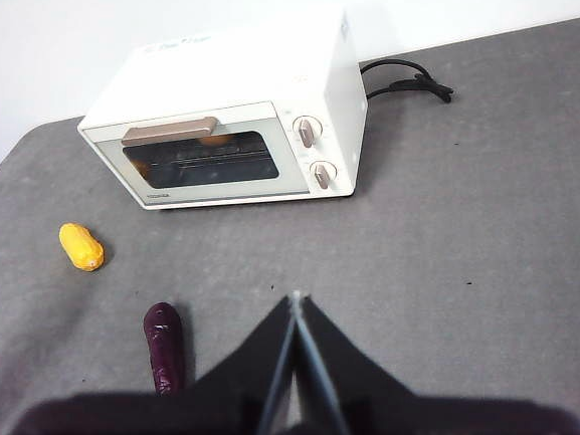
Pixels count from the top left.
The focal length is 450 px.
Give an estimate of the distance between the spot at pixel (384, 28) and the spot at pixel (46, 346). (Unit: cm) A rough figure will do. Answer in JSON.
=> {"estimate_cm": 77}
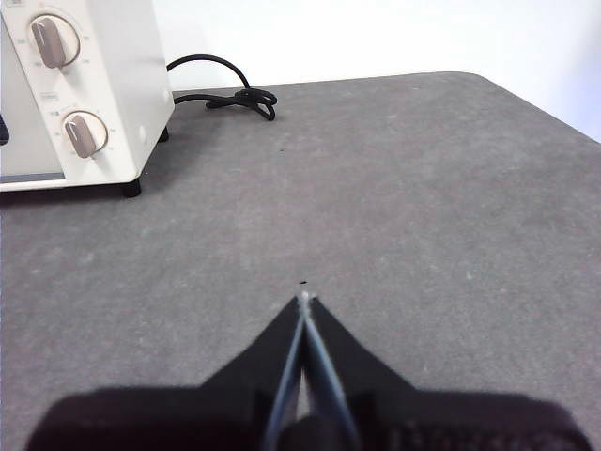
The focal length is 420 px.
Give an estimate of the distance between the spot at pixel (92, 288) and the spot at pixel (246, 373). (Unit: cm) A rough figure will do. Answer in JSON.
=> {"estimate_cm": 28}
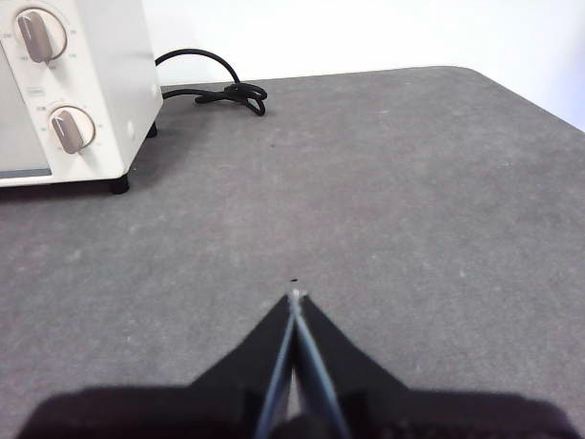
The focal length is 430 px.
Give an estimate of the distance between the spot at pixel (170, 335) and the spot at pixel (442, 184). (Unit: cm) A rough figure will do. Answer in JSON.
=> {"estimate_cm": 29}
